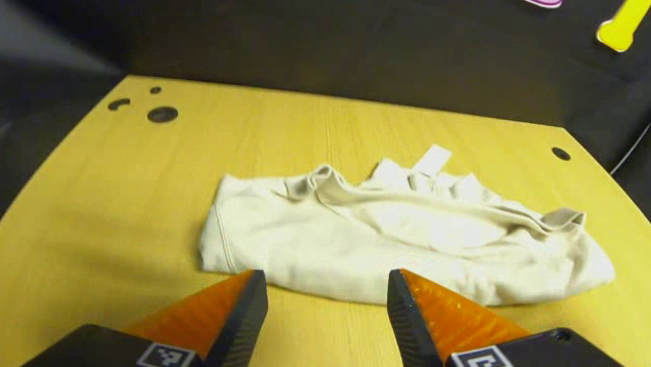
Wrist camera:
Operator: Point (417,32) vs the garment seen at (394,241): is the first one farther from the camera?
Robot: yes
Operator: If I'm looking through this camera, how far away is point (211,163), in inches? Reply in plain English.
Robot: The z-distance from the camera to point (211,163) is 17.4 inches.
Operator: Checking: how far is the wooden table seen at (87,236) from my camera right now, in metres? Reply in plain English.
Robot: The wooden table seen at (87,236) has a depth from the camera of 0.314 metres.
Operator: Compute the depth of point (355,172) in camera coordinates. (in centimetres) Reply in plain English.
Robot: The z-distance from the camera to point (355,172) is 46.8 centimetres.
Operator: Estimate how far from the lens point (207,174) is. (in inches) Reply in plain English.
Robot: Point (207,174) is at a depth of 16.7 inches.
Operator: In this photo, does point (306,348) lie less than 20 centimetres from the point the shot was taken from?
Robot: no
